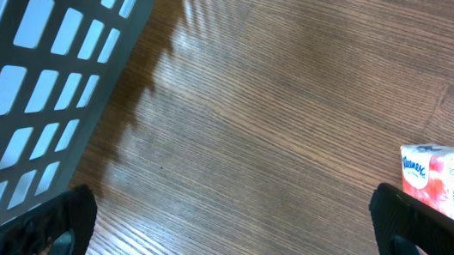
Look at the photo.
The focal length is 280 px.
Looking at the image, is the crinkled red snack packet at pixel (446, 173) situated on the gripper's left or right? right
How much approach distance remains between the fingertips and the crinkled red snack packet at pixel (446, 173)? 5.7 centimetres
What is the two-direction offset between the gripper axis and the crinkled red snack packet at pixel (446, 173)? right: 12.6 centimetres / down: 3.7 centimetres
